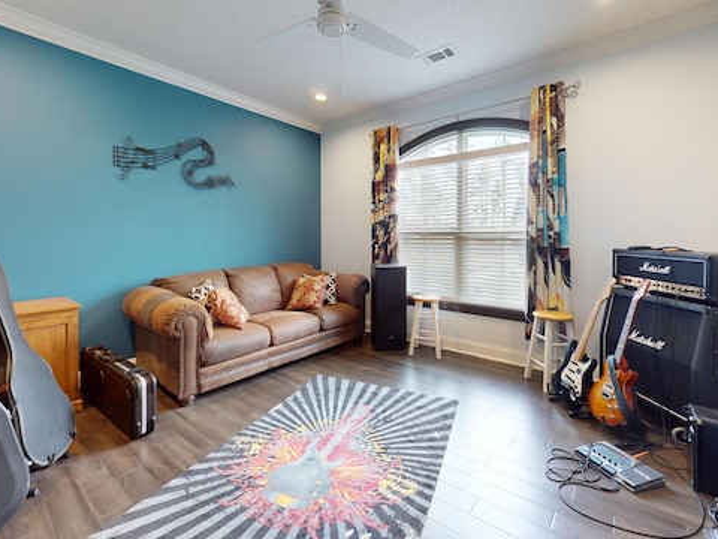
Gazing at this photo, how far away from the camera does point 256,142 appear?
413 cm

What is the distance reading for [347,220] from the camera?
4698mm

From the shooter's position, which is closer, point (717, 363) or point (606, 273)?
point (717, 363)

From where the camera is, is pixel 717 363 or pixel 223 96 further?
pixel 223 96

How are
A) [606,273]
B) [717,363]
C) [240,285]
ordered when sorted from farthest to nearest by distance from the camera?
[240,285] → [606,273] → [717,363]

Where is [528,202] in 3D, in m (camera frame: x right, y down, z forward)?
(1.55, -0.60, 3.21)

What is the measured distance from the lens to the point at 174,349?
8.63ft

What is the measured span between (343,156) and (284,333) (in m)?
2.56

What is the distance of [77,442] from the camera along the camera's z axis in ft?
7.04

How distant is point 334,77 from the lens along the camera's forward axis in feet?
11.3

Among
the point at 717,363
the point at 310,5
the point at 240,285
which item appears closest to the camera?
the point at 717,363

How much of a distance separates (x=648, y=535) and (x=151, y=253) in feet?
12.7

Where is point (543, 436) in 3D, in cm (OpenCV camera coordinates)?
(115, 104, 219)

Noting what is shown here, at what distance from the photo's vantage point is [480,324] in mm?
3717

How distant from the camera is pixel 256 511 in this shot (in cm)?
159

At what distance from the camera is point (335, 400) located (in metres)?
2.72

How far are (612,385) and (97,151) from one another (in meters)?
4.14

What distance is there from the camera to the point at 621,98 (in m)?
2.82

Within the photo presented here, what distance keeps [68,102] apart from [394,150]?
117 inches

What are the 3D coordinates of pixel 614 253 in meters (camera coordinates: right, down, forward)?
(1.91, -0.12, 2.62)

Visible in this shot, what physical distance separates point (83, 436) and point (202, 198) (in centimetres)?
230

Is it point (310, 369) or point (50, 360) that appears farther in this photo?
point (310, 369)

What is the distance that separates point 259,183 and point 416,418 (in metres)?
3.11
